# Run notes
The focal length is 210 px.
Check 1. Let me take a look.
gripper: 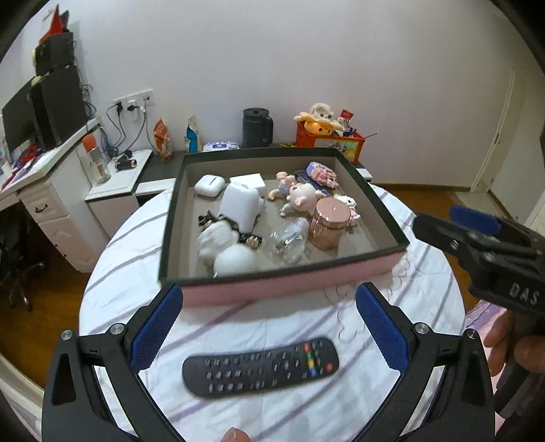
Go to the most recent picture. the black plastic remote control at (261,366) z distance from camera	160 millimetres.
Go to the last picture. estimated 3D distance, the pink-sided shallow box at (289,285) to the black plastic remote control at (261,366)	86 millimetres.
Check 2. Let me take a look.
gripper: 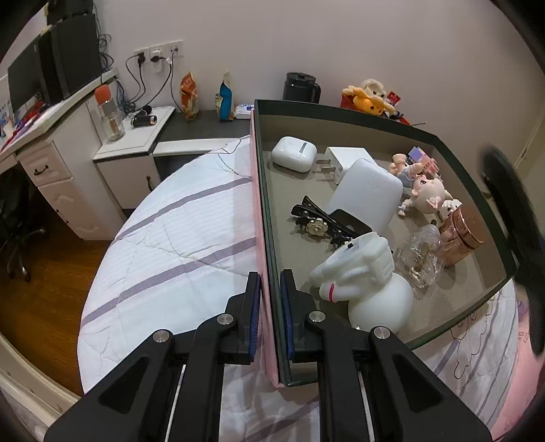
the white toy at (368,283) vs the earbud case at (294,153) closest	The white toy.
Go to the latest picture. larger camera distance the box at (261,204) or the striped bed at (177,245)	The striped bed.
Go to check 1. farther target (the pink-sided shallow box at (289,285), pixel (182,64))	Pixel (182,64).
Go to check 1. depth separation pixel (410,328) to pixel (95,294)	131 millimetres.
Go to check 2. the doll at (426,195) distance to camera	159 millimetres.
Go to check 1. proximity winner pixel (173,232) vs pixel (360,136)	Pixel (173,232).
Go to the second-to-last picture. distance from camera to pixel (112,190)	763 millimetres.
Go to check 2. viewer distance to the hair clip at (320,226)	156 millimetres.
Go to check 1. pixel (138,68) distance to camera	672 millimetres.
